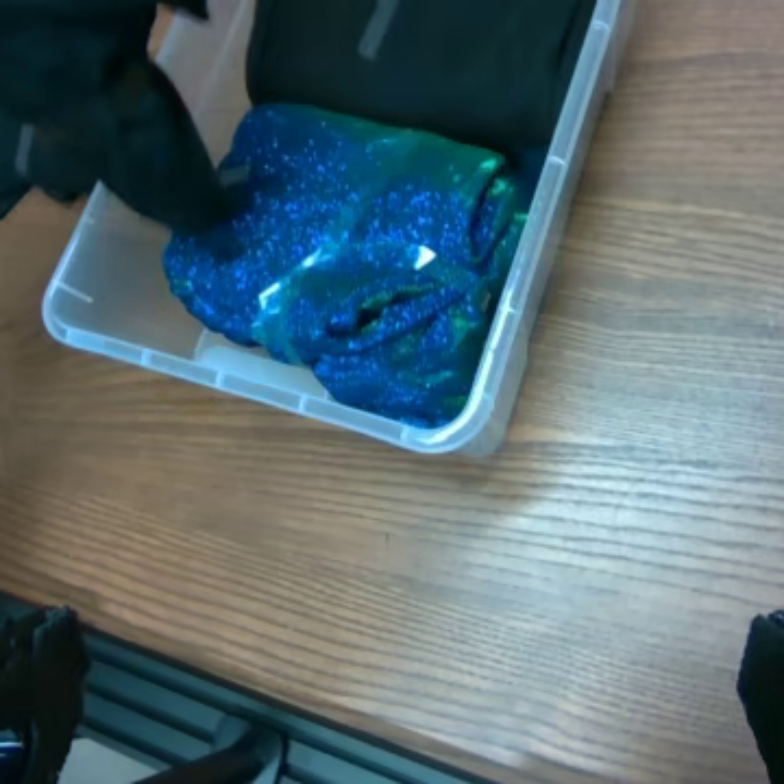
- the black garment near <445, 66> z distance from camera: 41.1 centimeters.
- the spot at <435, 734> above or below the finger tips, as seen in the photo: Below.
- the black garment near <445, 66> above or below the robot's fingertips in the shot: Above.
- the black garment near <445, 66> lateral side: Right.
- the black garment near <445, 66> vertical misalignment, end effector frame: 7.2 centimeters up.
